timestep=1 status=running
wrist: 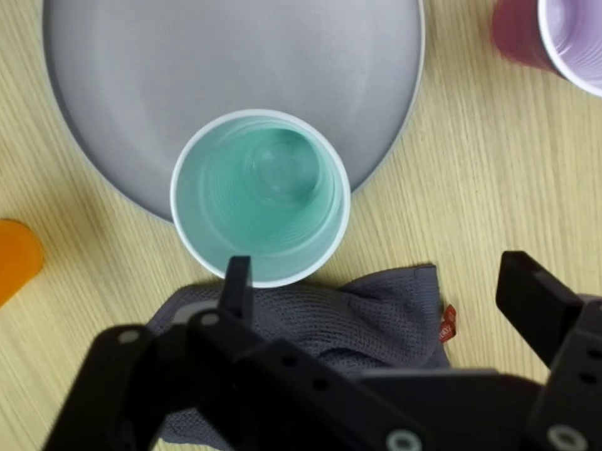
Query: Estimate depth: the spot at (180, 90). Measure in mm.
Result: 334 mm
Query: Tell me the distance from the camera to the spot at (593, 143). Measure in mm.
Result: 327 mm
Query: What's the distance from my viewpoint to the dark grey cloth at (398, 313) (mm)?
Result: 359 mm
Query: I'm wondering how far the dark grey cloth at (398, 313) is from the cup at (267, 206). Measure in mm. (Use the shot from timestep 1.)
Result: 133 mm
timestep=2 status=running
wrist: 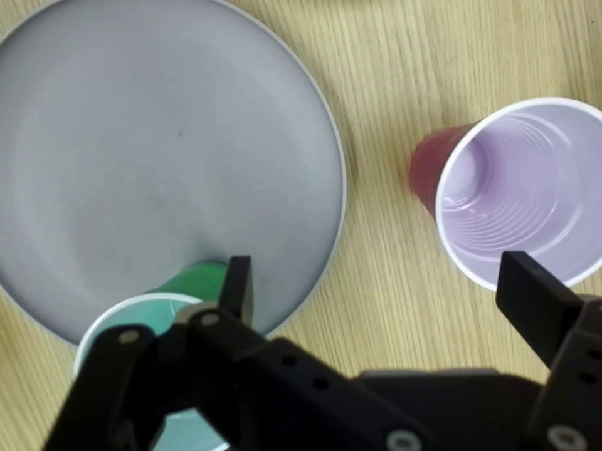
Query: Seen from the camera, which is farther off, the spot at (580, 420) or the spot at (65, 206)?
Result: the spot at (65, 206)
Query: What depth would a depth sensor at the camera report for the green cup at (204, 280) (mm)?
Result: 283 mm
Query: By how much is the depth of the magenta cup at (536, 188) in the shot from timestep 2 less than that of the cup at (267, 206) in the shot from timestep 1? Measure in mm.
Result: 57 mm
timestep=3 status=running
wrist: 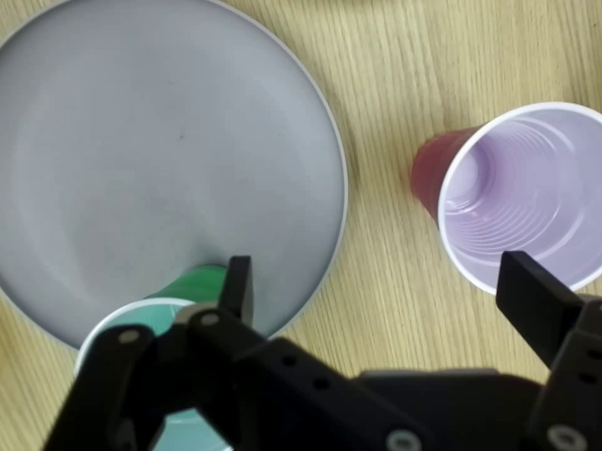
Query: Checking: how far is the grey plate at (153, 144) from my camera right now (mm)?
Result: 313 mm
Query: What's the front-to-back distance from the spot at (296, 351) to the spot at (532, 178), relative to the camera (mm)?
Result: 179 mm
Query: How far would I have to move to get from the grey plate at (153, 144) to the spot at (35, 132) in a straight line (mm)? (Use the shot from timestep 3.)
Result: 81 mm
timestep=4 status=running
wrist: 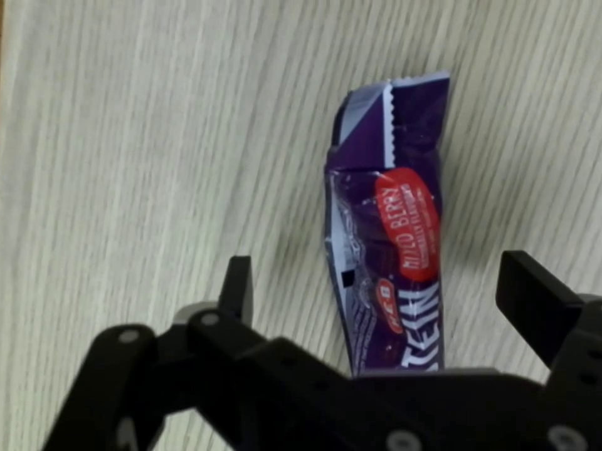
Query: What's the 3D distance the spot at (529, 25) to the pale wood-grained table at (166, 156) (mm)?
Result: 141 mm
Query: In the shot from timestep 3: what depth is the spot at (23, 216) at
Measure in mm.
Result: 322 mm
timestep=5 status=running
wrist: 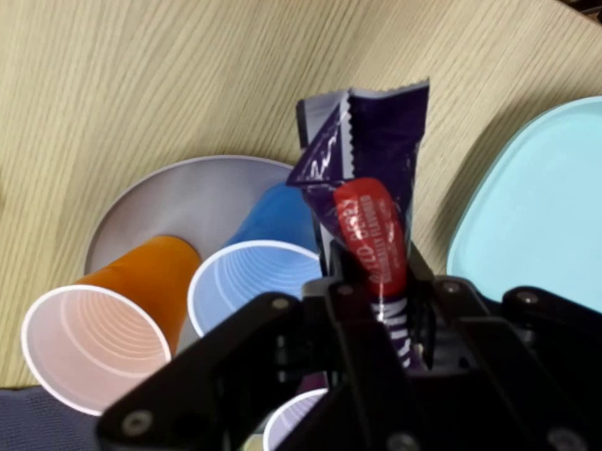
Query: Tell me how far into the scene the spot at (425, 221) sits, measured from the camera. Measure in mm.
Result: 356 mm
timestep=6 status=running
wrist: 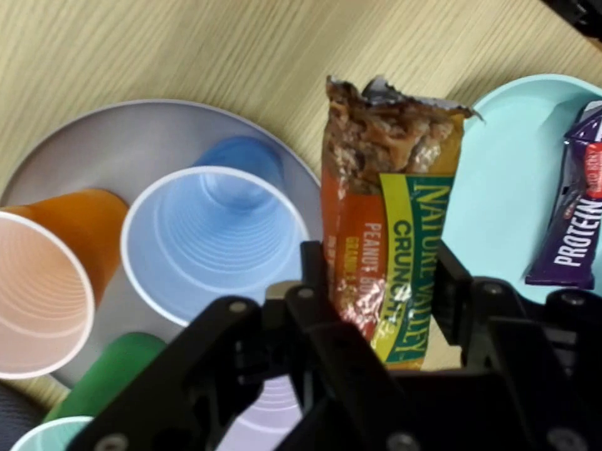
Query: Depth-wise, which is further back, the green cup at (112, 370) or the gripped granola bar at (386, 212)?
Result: the green cup
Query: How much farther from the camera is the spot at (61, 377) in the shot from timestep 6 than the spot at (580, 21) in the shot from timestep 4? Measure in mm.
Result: 218 mm
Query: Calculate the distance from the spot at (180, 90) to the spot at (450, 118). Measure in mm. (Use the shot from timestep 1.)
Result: 195 mm
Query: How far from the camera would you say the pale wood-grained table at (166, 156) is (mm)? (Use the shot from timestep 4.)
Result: 181 mm
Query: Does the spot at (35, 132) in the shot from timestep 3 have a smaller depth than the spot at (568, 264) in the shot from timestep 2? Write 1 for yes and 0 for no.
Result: 0
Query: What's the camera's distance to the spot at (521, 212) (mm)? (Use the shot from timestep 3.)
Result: 277 mm
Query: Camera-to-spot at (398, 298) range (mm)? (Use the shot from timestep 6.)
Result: 141 mm
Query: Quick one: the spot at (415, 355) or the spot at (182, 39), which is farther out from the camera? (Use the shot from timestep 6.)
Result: the spot at (182, 39)
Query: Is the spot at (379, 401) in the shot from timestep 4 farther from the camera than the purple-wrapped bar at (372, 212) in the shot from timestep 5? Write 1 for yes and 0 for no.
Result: 0
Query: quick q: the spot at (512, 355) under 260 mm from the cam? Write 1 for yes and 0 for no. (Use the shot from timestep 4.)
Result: 1
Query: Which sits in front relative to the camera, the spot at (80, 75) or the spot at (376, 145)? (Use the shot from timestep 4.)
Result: the spot at (376, 145)
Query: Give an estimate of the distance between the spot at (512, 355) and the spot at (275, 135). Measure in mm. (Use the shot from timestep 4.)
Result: 129 mm
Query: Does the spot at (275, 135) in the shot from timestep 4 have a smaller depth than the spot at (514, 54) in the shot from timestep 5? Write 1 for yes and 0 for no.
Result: 1
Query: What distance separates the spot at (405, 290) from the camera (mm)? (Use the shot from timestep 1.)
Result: 367 mm
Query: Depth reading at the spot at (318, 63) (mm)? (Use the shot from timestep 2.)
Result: 307 mm
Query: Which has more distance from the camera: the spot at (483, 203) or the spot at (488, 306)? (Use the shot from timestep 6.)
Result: the spot at (483, 203)
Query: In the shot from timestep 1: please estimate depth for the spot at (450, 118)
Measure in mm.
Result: 330 mm
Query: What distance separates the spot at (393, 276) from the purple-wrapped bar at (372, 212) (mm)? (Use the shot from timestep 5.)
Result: 21 mm
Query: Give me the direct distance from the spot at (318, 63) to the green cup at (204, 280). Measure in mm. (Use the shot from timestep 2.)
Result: 161 mm
